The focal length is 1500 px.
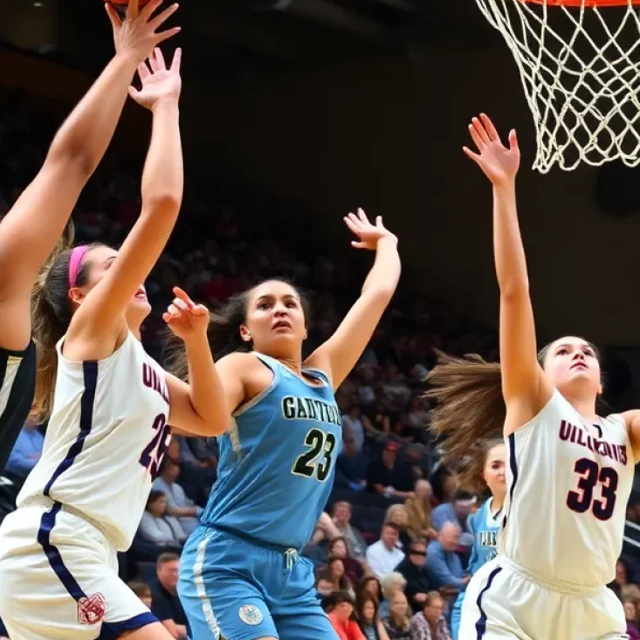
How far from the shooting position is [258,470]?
460cm

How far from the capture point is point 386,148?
757 inches

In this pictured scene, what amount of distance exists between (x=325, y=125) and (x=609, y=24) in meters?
7.54

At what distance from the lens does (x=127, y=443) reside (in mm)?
3882

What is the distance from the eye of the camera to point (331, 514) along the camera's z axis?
1066cm

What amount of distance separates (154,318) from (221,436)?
8772 mm

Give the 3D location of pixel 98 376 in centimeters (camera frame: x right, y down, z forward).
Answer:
(-57, 15, 386)

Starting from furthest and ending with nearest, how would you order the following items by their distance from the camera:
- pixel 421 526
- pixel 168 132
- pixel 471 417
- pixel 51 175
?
pixel 421 526 → pixel 471 417 → pixel 168 132 → pixel 51 175

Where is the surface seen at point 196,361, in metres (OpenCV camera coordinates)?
(-0.34, 0.12, 4.15)

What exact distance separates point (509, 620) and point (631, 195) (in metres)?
13.8

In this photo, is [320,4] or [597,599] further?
[320,4]

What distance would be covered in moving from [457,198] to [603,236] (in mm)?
1965

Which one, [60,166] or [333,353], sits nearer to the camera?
[60,166]

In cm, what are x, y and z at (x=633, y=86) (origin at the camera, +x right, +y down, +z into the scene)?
(279, -209, 1339)

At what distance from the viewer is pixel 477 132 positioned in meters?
4.58

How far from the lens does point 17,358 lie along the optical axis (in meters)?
2.96

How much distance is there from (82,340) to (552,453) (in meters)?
1.53

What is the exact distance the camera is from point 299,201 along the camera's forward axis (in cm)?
1956

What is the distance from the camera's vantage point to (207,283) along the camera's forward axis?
14860 millimetres

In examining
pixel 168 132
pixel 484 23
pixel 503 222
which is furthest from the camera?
pixel 484 23

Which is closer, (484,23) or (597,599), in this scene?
(597,599)

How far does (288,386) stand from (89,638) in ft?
4.34

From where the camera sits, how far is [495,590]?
4.48 m
